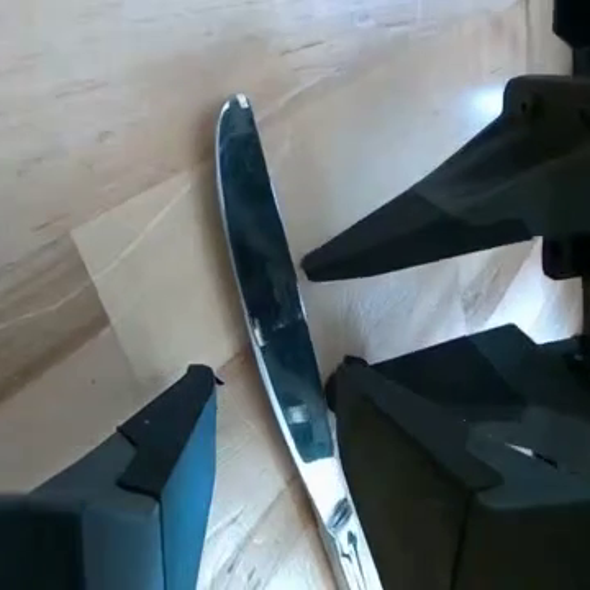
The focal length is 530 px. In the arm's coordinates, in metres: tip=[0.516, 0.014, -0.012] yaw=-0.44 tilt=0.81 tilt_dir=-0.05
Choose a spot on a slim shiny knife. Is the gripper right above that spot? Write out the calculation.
Slim shiny knife: at (264, 267)
Where the gripper would land: (228, 381)
Gap right in the image ~ 0.010 m
Gap up in the image ~ 0.026 m
Image right, in the arm's axes = (cos(yaw), sin(yaw)) = (cos(-0.44), sin(-0.44)) = (0.905, -0.426)
Image up, in the arm's axes = (-sin(yaw), cos(yaw)) = (0.426, 0.905)
Move = gap right * image right + gap up * image up = 0.010 * (0.905, -0.426) + 0.026 * (0.426, 0.905) = (0.020, 0.019) m
Target = tip + move = (0.516, 0.014) + (0.020, 0.019) = (0.536, 0.033) m
Length of the move = sqrt(0.020**2 + 0.019**2) = 0.028 m
Lined up (within 0.02 m)? 0.028 >= 0.02, so no
